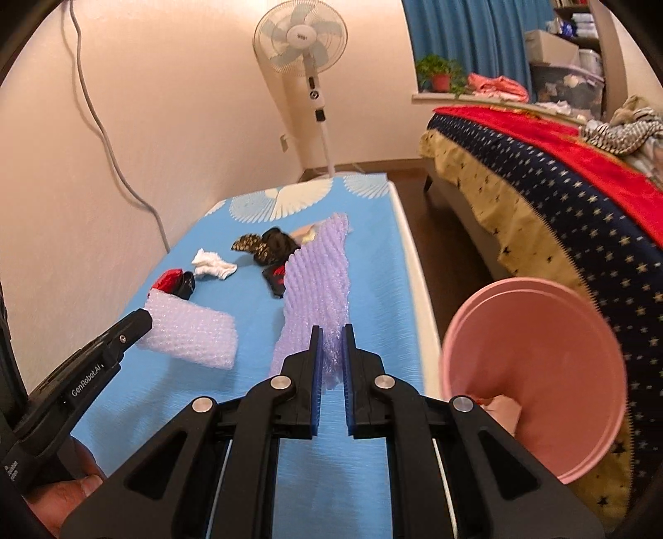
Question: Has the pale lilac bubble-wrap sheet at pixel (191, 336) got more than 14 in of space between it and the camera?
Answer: no

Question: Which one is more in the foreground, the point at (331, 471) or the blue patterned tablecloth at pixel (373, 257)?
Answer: the point at (331, 471)

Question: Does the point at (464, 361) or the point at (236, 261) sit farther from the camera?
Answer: the point at (236, 261)

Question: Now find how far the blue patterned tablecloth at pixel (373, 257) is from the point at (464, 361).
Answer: 7.8 in

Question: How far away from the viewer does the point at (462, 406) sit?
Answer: 2.4 in

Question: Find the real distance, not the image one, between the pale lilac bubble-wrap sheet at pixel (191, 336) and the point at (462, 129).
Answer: 31.4 in

